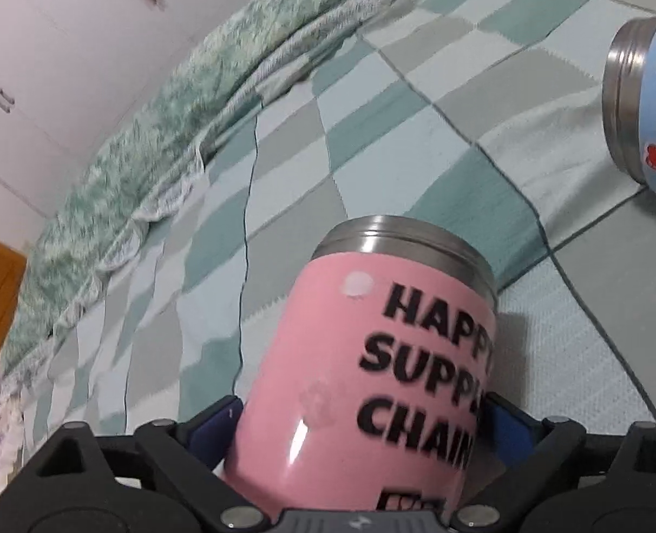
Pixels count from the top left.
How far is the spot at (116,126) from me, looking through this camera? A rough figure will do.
1.72 metres
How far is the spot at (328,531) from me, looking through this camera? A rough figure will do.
0.06 metres
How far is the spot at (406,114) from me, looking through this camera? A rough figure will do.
0.31 metres
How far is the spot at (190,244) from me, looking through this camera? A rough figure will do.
0.46 metres
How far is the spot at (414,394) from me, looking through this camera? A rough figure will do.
0.10 metres
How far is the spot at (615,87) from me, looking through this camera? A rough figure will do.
0.11 metres
